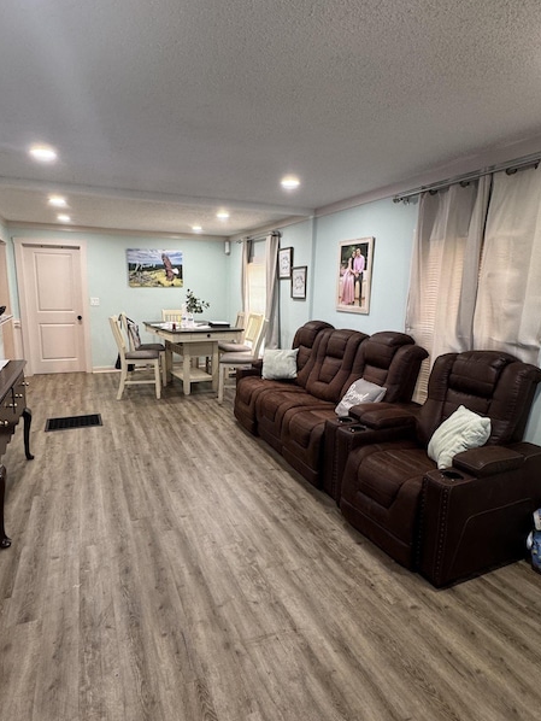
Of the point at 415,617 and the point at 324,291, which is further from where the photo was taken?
the point at 324,291

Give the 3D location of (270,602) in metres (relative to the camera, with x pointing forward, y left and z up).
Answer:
(1.92, 0.00, -1.17)

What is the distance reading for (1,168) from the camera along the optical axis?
3.15 metres

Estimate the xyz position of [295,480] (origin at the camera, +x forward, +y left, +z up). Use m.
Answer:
(3.18, -0.20, -0.96)

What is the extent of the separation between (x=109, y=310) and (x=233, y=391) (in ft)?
8.63

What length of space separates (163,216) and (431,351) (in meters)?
3.69

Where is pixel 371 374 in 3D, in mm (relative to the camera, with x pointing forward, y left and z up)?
(3496, -863, -125)

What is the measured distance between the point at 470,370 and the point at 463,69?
1.65m

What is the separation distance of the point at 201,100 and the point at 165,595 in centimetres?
245

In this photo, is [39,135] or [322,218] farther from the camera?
[322,218]

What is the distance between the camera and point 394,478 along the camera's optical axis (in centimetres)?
226

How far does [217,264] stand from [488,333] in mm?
5354

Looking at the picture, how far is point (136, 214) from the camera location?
495 centimetres

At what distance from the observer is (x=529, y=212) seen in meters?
2.51

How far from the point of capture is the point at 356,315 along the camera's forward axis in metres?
4.16

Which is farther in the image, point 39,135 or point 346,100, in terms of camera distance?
point 39,135

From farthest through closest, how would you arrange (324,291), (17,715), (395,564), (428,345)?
1. (324,291)
2. (428,345)
3. (395,564)
4. (17,715)

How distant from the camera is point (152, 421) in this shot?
4436 millimetres

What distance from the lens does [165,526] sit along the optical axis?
2.50 metres

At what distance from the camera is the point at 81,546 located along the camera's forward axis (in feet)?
7.45

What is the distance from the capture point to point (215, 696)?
146cm

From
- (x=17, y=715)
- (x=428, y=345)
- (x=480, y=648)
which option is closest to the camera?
(x=17, y=715)

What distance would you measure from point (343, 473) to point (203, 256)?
545 centimetres
